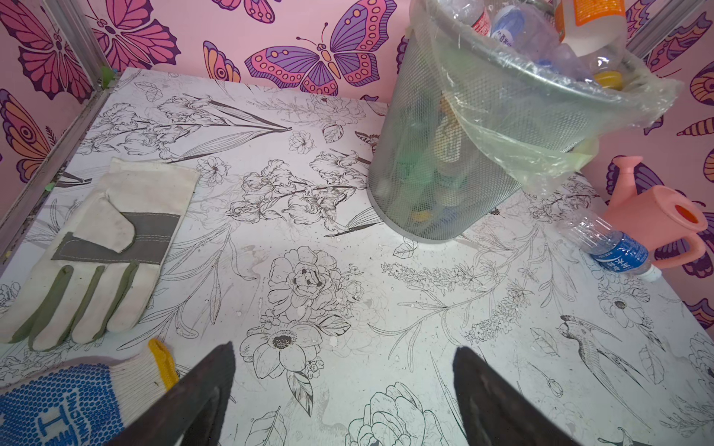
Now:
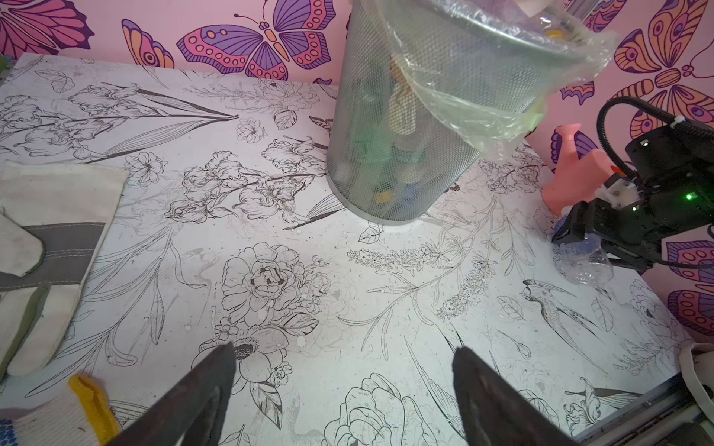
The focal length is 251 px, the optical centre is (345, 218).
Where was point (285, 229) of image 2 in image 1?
[326, 236]
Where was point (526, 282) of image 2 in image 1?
[563, 317]
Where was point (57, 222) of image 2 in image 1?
[145, 211]
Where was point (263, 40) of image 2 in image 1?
[319, 60]
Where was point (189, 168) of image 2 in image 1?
[247, 173]
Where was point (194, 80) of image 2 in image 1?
[256, 94]
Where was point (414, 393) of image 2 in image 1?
[435, 408]
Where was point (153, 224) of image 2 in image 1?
[216, 220]
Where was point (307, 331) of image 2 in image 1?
[339, 333]
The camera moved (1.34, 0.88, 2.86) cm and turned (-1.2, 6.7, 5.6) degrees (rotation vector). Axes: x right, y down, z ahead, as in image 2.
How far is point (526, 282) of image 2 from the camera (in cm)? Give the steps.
In image 1: (563, 317)
Lens distortion: small
Corrected for the turn = (563, 317) rotated by (1.2, -6.7, -5.6) degrees = (522, 284)
Parallax in x = 522 - 526 = -4 px, too small to triangulate
Depth by eye ≈ 43.9 cm
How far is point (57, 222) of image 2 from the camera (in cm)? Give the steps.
In image 1: (145, 211)
Lens distortion: small
Corrected for the turn = (145, 211) rotated by (1.2, -6.7, -5.6) degrees = (92, 228)
Parallax in x = 92 - 57 = 35 px
Pixels from centre = 92 - 345 = -253 px
Depth = (focal length × move right - pixels from centre × move ahead) / parallax = (251 × 1.34 - (-253) × 2.86) / 35 = (336.34 - (-723.58)) / 35 = 1059.92 / 35 = 30.3 cm
